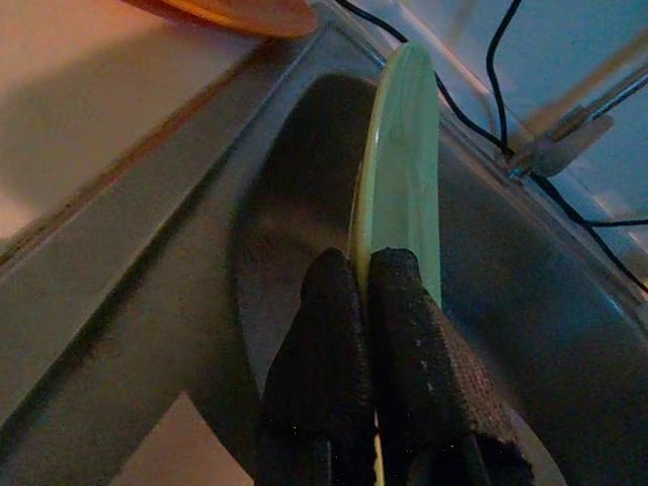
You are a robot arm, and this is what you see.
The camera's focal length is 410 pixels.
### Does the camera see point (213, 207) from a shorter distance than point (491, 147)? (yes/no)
yes

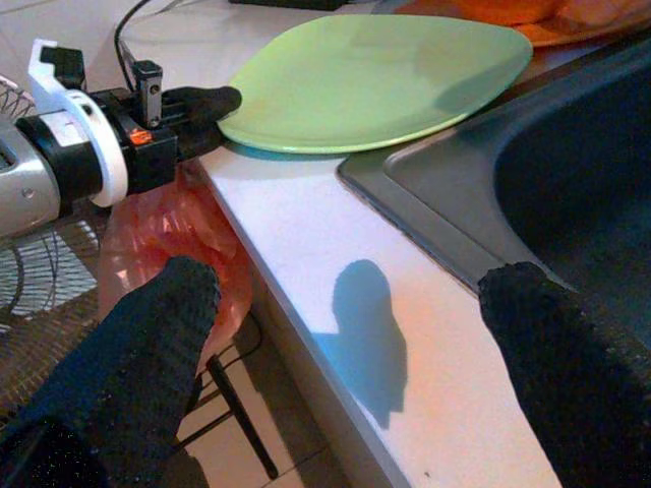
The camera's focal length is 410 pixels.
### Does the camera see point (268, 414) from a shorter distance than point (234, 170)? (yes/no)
no

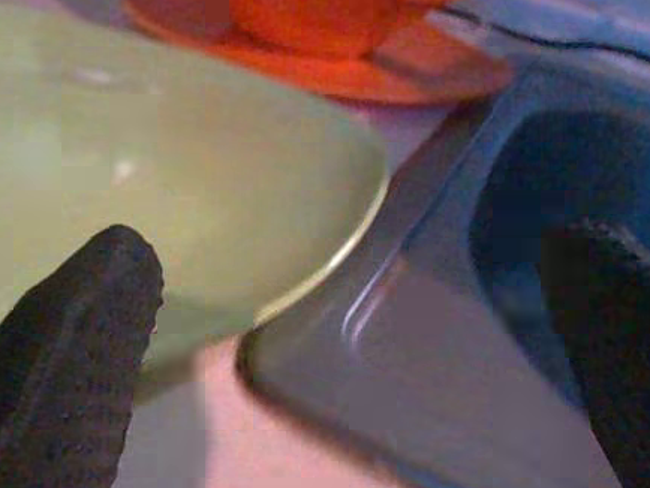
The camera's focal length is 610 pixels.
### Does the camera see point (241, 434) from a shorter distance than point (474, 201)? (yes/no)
yes

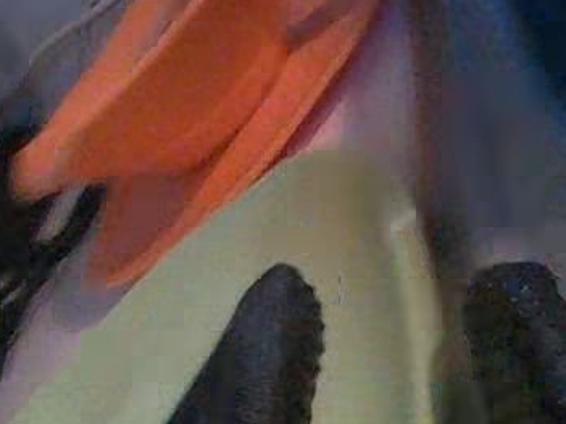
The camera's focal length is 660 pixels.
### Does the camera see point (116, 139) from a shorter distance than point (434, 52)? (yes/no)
no

